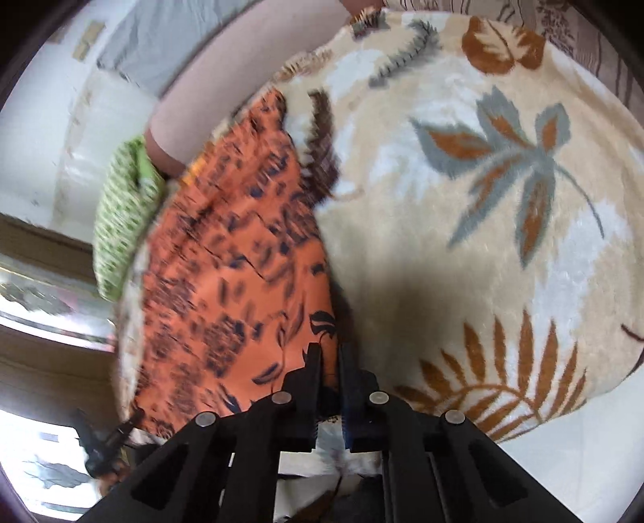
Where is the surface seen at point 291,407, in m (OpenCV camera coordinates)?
(-0.012, 0.041, 0.074)

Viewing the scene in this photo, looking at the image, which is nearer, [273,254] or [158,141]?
[273,254]

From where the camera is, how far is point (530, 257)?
107mm

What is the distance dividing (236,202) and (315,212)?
14.0cm

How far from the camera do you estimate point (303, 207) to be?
0.702 feet

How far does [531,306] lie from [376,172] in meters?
0.139

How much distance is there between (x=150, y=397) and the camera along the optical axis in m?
0.334

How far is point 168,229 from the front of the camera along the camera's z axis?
442mm

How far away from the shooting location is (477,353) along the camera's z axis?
116 millimetres

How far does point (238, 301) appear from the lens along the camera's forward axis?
24.1cm

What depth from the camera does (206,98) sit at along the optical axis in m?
0.451

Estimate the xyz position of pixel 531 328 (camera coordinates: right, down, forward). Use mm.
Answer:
(113, 25, 100)

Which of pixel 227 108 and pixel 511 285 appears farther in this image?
pixel 227 108

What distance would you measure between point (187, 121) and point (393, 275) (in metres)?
0.693

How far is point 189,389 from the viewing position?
0.252 meters

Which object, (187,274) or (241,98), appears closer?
(187,274)

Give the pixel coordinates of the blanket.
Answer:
(483, 241)

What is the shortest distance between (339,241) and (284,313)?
0.239 ft
